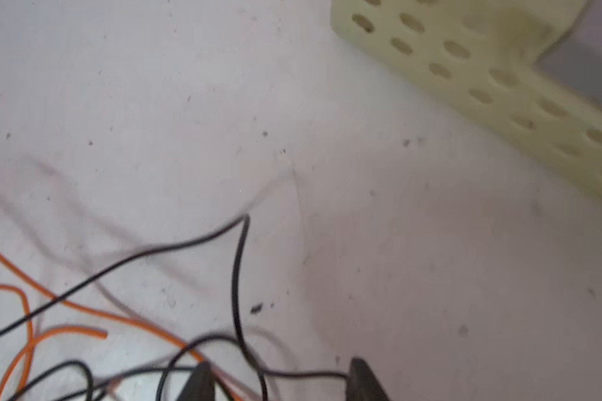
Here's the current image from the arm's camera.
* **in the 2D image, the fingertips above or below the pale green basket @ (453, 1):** Below.
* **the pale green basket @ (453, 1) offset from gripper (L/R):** Right by 45 mm.
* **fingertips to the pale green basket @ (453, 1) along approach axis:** 41 mm.
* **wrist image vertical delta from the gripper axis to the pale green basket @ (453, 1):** Up by 74 mm.
